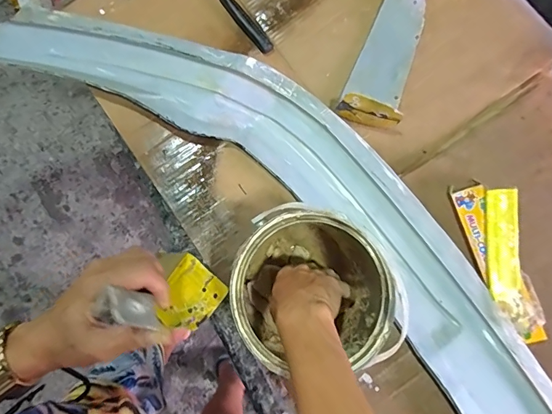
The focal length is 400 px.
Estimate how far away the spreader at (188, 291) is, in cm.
57.8
